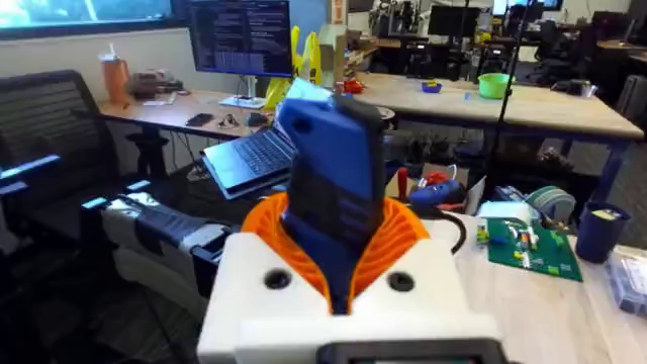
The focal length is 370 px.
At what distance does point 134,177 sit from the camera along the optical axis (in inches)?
78.87

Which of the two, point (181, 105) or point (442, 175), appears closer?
point (442, 175)

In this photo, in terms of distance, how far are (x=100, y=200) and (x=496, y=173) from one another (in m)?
2.044

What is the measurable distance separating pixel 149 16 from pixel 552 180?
2758 mm

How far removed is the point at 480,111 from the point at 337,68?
900mm

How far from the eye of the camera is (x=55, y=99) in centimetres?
179.5

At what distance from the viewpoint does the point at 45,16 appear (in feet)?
6.521

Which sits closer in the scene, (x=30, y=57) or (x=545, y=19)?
(x=30, y=57)

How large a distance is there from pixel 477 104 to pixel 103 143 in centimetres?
207.8

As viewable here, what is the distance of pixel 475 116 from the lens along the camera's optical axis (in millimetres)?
1951

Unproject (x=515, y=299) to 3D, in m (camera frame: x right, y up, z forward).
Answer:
(0.310, -0.204, 0.611)

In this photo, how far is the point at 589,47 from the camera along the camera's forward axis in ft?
16.052

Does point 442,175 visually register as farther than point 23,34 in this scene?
No

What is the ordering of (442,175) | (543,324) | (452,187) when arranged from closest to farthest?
(543,324) → (452,187) → (442,175)

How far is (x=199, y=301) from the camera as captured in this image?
0.448 metres

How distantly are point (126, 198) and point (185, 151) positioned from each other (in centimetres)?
260.5

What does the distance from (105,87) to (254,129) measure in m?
1.201

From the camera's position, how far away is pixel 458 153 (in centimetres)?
267.2

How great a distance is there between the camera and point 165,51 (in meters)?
2.636

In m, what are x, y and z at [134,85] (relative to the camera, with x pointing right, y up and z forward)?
(-1.154, 0.547, 2.210)

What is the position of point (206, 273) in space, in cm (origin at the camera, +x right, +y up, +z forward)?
(-13.3, -10.7, 40.7)

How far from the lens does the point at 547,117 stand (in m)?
1.914

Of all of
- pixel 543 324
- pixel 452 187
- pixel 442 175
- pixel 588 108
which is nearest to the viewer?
pixel 543 324
